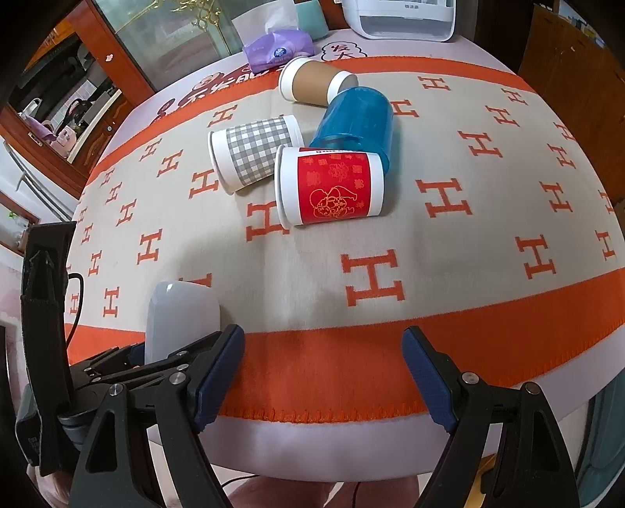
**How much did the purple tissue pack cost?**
The photo doesn't show its price, so I can't tell.

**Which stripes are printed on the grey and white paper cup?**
None; it has a checked pattern.

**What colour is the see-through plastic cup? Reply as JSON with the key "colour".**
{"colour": "blue"}

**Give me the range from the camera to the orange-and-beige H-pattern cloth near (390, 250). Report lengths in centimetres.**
20.3 centimeters

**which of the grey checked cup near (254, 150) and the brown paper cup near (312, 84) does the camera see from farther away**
the brown paper cup

